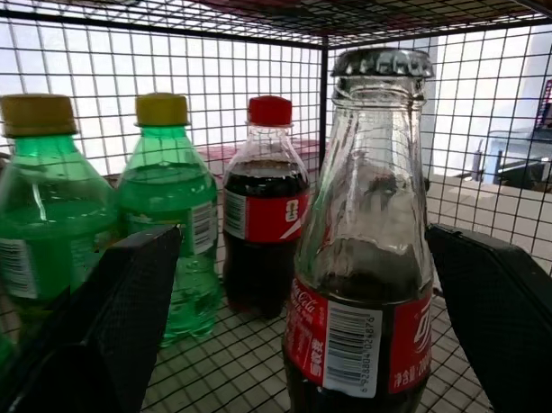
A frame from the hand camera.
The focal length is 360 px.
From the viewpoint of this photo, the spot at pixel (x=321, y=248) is 125 mm away.
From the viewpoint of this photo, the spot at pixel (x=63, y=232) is 178 mm away.
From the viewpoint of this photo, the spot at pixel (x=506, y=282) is 67 mm away.
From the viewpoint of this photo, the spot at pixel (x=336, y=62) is 117 mm away.
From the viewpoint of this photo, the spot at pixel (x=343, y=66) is 112 mm away.
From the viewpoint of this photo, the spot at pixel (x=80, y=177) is 190 mm away.
